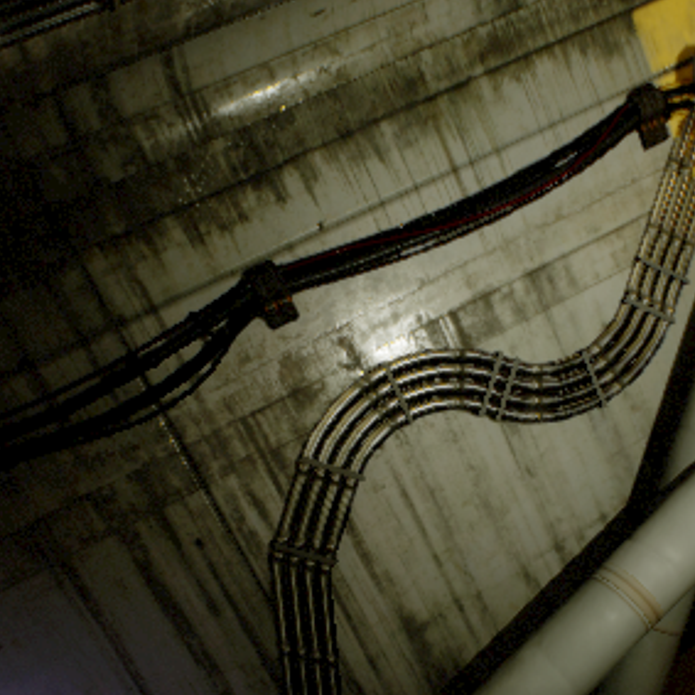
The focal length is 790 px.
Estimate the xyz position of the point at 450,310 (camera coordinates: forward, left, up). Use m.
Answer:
(5.55, -0.72, 0.22)

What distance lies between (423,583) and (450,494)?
660 millimetres

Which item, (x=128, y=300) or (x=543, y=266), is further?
(x=543, y=266)

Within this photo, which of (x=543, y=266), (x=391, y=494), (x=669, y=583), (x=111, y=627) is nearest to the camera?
(x=669, y=583)

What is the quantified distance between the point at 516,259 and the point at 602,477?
1.72 metres

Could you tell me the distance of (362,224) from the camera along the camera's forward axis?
17.9ft

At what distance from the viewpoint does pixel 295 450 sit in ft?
17.2

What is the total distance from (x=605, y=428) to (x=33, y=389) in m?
3.91

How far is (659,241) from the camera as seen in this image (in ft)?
19.3

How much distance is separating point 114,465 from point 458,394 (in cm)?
232

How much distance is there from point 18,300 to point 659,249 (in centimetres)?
433

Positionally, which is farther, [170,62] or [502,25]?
[502,25]

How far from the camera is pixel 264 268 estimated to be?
5.22m

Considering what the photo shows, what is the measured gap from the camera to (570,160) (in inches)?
227

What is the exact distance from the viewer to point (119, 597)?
16.1 feet

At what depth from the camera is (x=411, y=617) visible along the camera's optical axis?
209 inches

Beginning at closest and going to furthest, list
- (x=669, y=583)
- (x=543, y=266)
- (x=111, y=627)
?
(x=669, y=583) < (x=111, y=627) < (x=543, y=266)

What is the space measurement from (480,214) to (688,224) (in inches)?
65.2

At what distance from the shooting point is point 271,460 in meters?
5.20

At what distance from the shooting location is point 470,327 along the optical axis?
5.58 m

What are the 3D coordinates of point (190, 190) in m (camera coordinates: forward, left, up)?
(5.25, 0.95, 0.90)

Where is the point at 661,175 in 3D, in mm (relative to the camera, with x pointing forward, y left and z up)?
(5993, -2308, 1200)

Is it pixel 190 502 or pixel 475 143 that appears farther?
pixel 475 143
